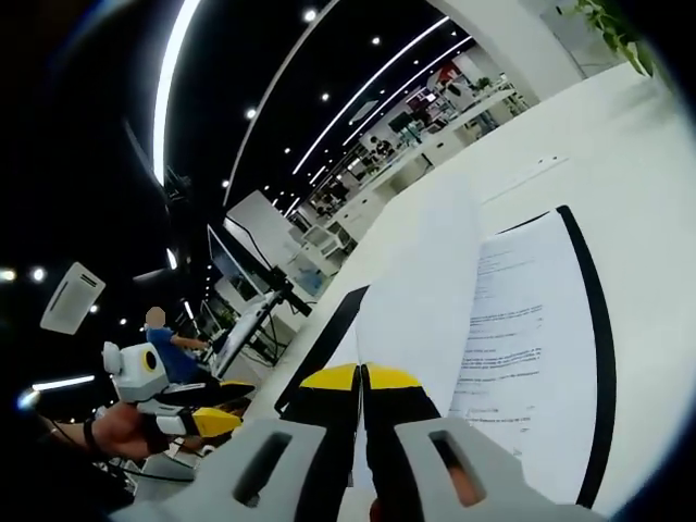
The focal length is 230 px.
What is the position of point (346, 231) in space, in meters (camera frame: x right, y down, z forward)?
(-0.143, -0.511, 3.304)

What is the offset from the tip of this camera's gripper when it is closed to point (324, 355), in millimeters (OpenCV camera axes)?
(-62, 102, 276)

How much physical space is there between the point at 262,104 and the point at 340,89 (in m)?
2.280

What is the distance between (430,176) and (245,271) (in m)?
0.791

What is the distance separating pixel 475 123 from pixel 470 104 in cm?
44.8

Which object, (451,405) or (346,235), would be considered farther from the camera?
(346,235)

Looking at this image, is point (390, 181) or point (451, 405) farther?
point (390, 181)

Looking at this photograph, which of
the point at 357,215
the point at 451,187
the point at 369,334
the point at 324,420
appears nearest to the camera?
the point at 324,420

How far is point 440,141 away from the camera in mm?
1897

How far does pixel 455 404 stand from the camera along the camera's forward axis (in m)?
0.145

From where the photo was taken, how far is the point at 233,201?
4524mm

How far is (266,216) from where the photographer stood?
4587 mm

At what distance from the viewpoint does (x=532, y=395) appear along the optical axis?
10.1 centimetres

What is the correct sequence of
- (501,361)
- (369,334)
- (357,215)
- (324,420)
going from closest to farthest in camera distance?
(324,420), (501,361), (369,334), (357,215)

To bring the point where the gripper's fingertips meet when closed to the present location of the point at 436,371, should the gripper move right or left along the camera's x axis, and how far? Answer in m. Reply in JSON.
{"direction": "right", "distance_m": 0.070}

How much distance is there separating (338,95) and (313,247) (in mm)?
3338

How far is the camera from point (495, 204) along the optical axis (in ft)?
1.098

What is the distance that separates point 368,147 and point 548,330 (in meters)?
6.234

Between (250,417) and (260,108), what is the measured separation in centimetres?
329.3

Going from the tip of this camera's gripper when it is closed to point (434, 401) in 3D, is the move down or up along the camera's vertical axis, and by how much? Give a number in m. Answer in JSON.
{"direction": "down", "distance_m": 0.052}

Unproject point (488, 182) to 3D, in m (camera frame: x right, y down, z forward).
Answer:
(0.286, -0.182, 0.414)

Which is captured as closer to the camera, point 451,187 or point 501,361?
point 501,361

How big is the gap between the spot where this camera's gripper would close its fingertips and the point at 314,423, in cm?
6.9

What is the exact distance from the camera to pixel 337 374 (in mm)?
94

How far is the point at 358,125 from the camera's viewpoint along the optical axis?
5425mm

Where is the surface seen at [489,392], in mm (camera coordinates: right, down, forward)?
(99, 93, 130)

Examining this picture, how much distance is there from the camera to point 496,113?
123.34 inches
